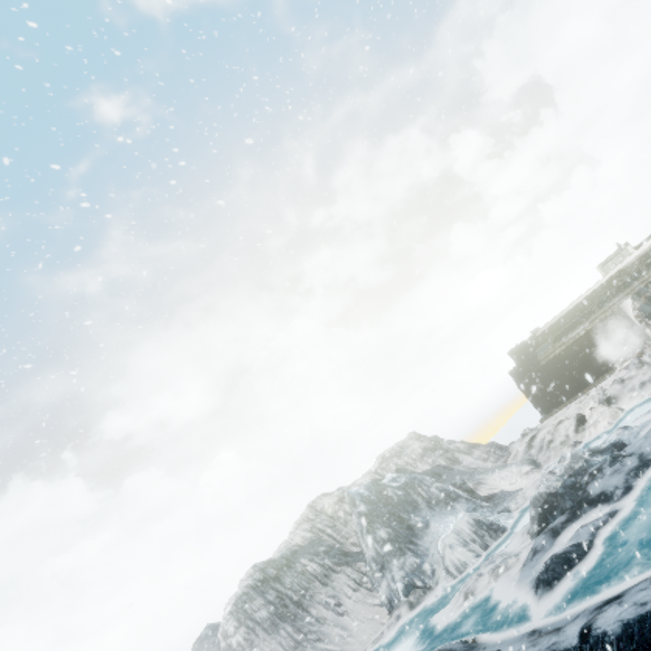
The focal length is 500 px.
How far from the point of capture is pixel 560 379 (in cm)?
3006

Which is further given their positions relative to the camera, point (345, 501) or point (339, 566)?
point (345, 501)

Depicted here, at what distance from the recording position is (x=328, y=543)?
27.4 m

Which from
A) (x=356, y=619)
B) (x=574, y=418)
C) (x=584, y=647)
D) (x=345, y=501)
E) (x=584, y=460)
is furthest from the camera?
(x=345, y=501)

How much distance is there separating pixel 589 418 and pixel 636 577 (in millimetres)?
15195

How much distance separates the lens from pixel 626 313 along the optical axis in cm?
2619

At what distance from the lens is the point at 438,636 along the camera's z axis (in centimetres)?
1576

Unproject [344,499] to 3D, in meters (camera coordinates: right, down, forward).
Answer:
(1.34, 10.15, 29.57)

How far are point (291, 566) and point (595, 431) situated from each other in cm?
1626

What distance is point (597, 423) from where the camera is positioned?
2252cm

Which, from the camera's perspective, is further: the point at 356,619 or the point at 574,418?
the point at 574,418

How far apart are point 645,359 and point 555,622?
17.4 m

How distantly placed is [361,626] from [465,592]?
7.03 metres

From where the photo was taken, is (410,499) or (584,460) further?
(410,499)

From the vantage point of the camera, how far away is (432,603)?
18888 mm

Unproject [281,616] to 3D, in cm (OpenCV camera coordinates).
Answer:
(-166, 1258, 2253)

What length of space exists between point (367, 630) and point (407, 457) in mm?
11650

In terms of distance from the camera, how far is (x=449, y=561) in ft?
64.0

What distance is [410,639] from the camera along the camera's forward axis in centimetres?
1778

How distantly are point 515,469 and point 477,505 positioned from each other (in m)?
3.21

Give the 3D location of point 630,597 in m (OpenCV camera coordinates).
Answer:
(5.75, 5.11, 8.78)

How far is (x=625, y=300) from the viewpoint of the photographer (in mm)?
25964

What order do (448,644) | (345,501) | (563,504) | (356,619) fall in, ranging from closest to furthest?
(448,644) < (563,504) < (356,619) < (345,501)
